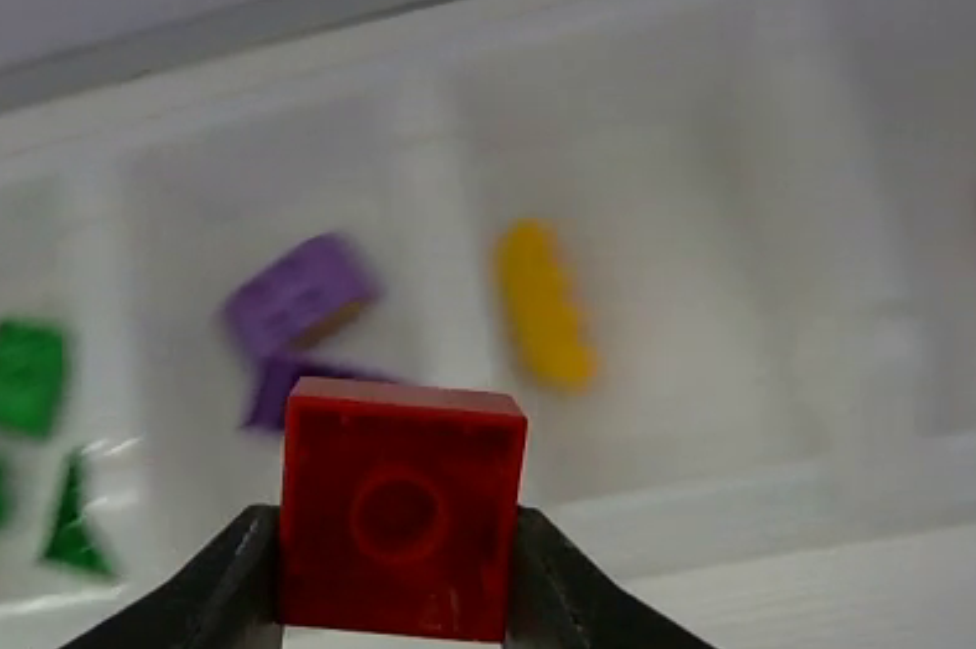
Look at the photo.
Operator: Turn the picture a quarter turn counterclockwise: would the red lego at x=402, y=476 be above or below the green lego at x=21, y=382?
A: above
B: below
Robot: A
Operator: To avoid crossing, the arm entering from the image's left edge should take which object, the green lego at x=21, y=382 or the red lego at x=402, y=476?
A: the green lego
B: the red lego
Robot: A
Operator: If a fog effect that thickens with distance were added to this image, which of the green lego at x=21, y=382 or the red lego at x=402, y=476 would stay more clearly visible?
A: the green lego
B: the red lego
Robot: B
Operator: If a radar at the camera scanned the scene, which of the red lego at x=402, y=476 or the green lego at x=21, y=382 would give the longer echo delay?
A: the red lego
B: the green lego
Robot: B
